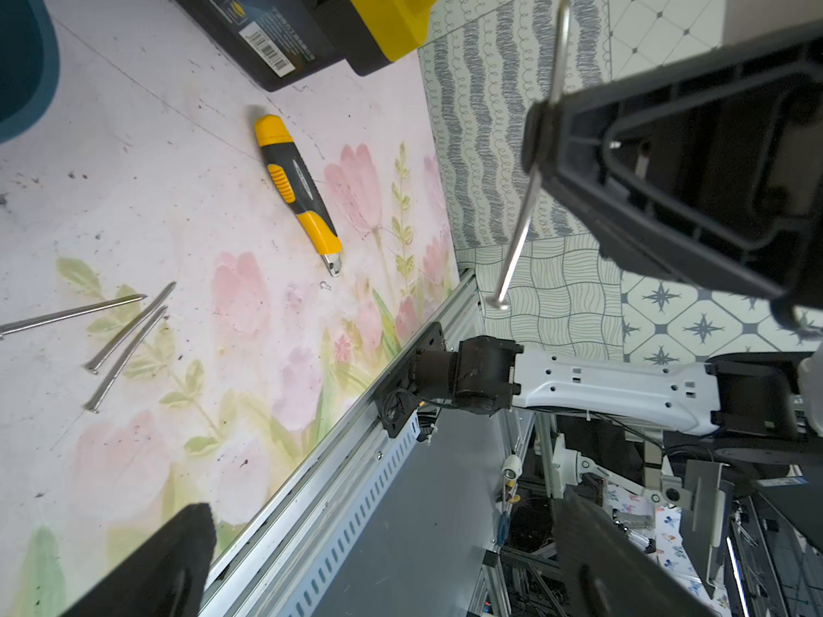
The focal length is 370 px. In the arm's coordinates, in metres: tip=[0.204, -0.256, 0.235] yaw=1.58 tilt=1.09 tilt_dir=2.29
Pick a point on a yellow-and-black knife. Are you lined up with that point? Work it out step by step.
Yellow-and-black knife: at (288, 169)
Going straight down, the gripper lands at: (80, 442)
Offset right in the image ≈ 0.120 m
Offset up in the image ≈ 0.207 m
Image right, in the arm's axes = (cos(yaw), sin(yaw)) = (cos(1.58), sin(1.58)) = (-0.009, 1.000)
Image up, in the arm's axes = (-sin(yaw), cos(yaw)) = (-1.000, -0.009)
Move = offset right × image right + offset up × image up = 0.120 × (-0.009, 1.000) + 0.207 × (-1.000, -0.009) = (-0.208, 0.118) m
New position = tip + move = (0.204, -0.256) + (-0.208, 0.118) = (-0.004, -0.138) m
Length of the move = √((-0.208)² + 0.118²) = 0.239 m
Lined up (within 0.02 m)? 0.239 ≥ 0.02, so no
